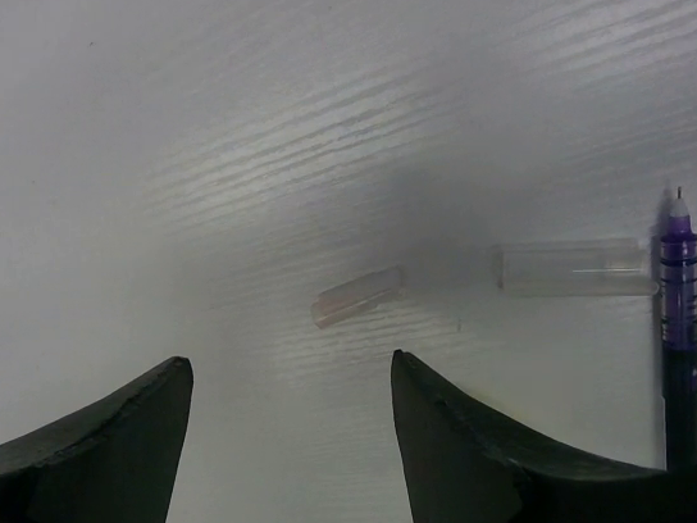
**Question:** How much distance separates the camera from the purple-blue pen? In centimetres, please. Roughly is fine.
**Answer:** That's 15 cm.

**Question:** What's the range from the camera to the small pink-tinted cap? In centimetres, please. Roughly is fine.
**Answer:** The camera is 18 cm from the small pink-tinted cap.

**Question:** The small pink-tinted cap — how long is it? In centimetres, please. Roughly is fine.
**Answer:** Looks like 4 cm.

